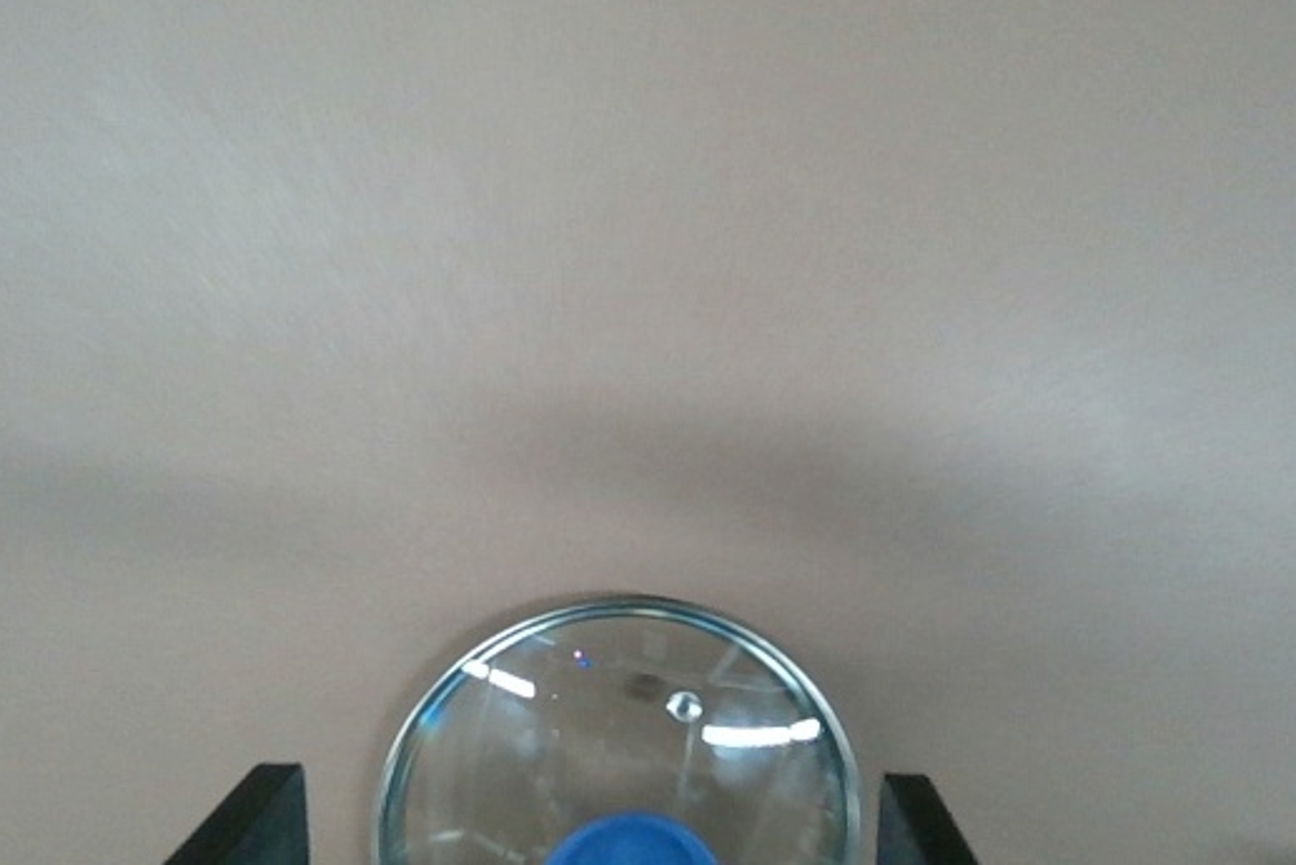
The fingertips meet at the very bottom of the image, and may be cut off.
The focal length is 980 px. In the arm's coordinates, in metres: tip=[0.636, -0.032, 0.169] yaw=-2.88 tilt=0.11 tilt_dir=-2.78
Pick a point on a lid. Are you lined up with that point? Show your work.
Lid: pixel (622, 848)
Going straight down, the gripper lands at: (569, 599)
Error right in the picture ≈ 0.013 m
Error up in the picture ≈ -0.068 m
Picture right, in the arm's axes = (cos(yaw), sin(yaw)) = (cos(-2.88), sin(-2.88)) = (-0.966, -0.259)
Picture up, in the arm's axes = (-sin(yaw), cos(yaw)) = (0.259, -0.966)
Move = error right × picture right + error up × picture up = 0.013 × (-0.966, -0.259) + (-0.068) × (0.259, -0.966) = (-0.030, 0.062) m
Target = tip + move = (0.636, -0.032) + (-0.030, 0.062) = (0.606, 0.030) m
Distance to move = √((-0.030)² + 0.062²) = 0.069 m
Lined up (within 0.02 m)? 0.069 ≥ 0.02, so no
